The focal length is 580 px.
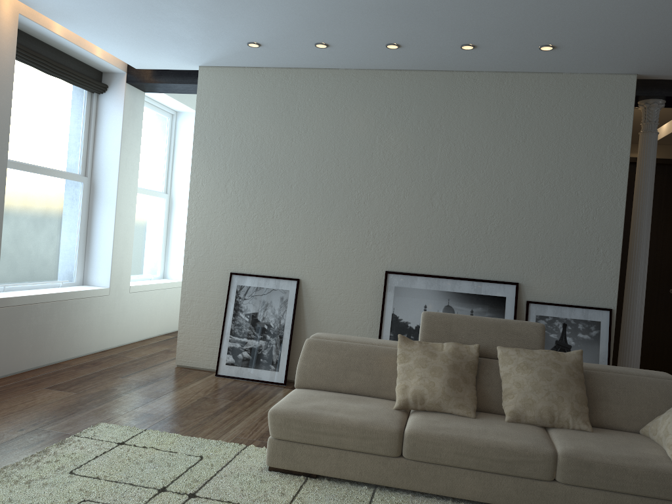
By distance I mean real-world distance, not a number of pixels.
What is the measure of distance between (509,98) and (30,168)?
4444 millimetres

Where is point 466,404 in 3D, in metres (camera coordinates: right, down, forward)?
(0.77, 0.90, 3.43)

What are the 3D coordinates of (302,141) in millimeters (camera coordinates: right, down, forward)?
(-316, -1055, 5552)

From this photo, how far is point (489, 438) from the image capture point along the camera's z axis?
310 centimetres

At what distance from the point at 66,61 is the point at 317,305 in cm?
346

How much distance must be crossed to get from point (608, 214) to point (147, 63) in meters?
4.59

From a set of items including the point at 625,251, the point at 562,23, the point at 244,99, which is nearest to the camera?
the point at 562,23

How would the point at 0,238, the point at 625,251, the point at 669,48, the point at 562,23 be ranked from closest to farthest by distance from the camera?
the point at 562,23
the point at 669,48
the point at 0,238
the point at 625,251

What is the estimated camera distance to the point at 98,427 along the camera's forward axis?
3.80m

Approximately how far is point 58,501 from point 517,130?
440 centimetres

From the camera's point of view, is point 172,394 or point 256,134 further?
point 256,134

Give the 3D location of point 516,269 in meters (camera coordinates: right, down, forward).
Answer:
(1.59, 0.15, 5.14)

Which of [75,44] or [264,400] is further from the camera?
[75,44]

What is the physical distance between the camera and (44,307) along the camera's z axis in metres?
5.31

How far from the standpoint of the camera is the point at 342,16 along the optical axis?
13.9ft

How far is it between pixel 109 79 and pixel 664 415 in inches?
234

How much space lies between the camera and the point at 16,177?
5.28 metres

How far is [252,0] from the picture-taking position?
13.4 feet

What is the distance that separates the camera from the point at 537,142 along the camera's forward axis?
16.8ft

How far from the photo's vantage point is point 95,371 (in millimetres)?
5327

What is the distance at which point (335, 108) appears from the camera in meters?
5.49

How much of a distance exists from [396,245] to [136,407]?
259cm
